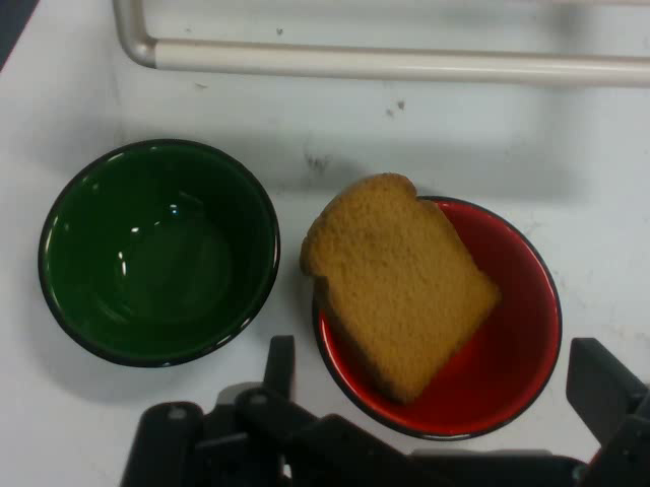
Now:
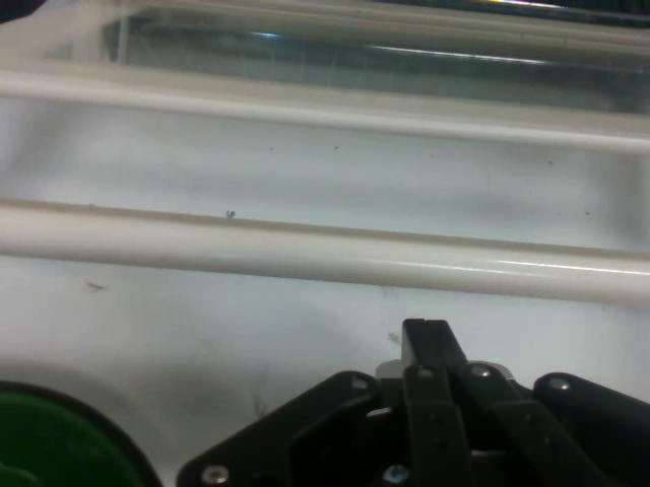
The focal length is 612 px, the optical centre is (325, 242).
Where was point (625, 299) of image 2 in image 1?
[499, 81]
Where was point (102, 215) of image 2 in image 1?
[221, 47]
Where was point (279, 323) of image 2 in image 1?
[316, 106]
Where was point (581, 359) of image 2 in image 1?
[509, 121]
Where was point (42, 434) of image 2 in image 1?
[197, 165]
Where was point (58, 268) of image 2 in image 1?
[175, 75]
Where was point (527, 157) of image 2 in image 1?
out of view
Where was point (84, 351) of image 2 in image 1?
[201, 126]
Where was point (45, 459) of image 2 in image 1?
[199, 178]
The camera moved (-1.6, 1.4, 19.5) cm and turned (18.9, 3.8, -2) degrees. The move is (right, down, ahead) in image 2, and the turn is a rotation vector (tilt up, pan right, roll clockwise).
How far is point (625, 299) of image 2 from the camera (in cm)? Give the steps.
Same point in image 1: (499, 81)
Lens distortion: small
Without the rotation = (499, 81) rotated by (-18.9, -3.8, 2) degrees = (453, 293)
Disparity in x = 453 - 625 = -172 px
Pixels from centre = 453 - 325 = 128 px
Depth = (focal length * move right - pixels from centre * move ahead) / disparity = (612 * (-1.6) - 128 * 19.5) / (-172) = (-979.2 - 2496) / (-172) = -3475.2 / (-172) = 20.2 cm
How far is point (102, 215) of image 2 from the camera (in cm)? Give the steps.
Same point in image 1: (221, 47)
Lens distortion: small
Without the rotation = (221, 47) rotated by (-18.9, -3.8, 2) degrees = (188, 250)
Disparity in x = 188 - 102 = 86 px
Pixels from centre = 188 - 325 = -137 px
Depth = (focal length * move right - pixels from centre * move ahead) / disparity = (612 * (-1.6) - (-137) * 19.5) / 86 = (-979.2 - (-2671.5)) / 86 = 1692.3 / 86 = 19.7 cm
